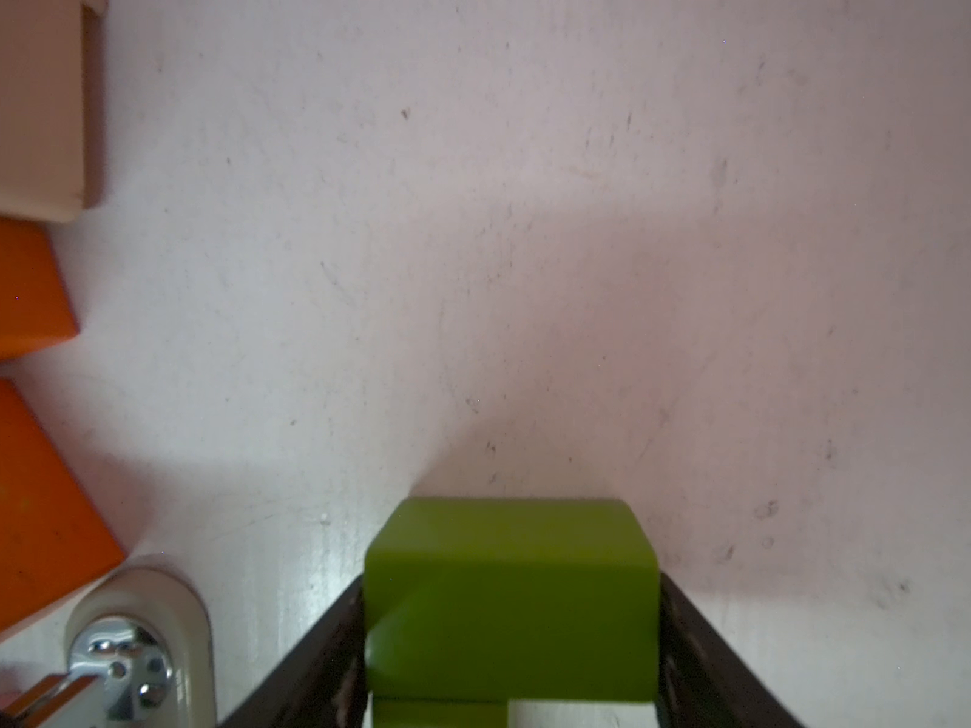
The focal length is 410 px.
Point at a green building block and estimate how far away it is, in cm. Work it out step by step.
Position in the image: (513, 593)
Opposite edges: (364, 598), (658, 601)
Apparent size = √((658 - 364)² + (601 - 598)²) = 294 px
Real size ≈ 5.9 cm
Depth = focal length × real size / apparent size = 410 × 5.9 / 294 = 8.2 cm
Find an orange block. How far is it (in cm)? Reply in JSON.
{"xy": [35, 544], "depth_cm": 10.1}
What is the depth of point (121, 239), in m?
0.108
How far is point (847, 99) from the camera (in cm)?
10.3
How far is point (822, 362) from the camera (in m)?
0.107
